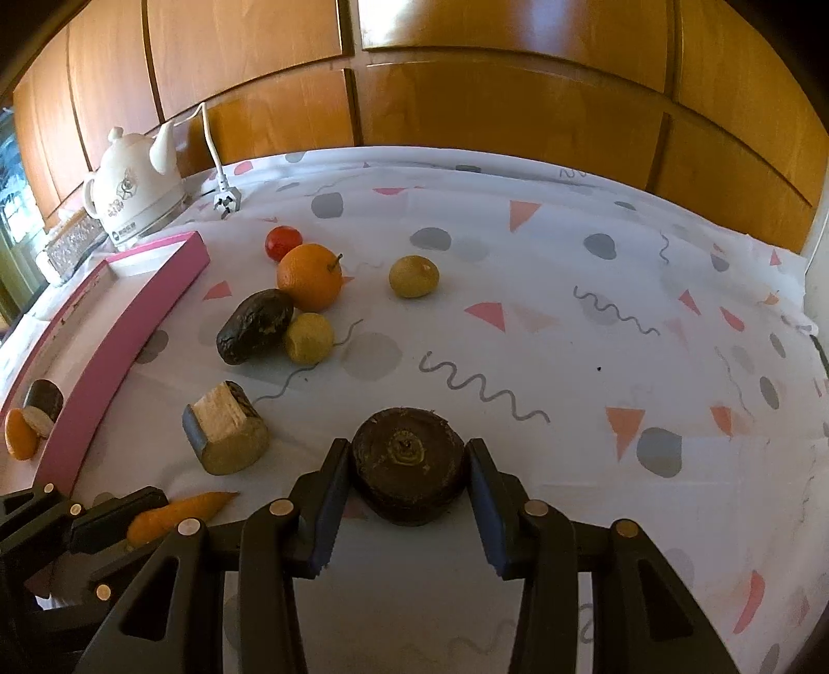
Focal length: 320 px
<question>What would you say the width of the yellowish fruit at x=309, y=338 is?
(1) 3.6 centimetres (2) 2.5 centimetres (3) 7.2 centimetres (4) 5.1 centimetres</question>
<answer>(2) 2.5 centimetres</answer>
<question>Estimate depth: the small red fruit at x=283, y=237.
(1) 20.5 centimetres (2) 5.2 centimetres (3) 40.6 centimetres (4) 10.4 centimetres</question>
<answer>(1) 20.5 centimetres</answer>
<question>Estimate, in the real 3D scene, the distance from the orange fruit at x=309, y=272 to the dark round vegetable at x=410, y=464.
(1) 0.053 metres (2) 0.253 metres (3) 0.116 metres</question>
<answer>(3) 0.116 metres</answer>
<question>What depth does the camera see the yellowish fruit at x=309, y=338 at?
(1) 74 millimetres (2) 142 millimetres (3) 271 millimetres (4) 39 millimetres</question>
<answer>(2) 142 millimetres</answer>
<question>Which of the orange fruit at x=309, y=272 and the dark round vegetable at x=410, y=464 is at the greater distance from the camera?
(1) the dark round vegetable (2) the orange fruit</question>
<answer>(2) the orange fruit</answer>
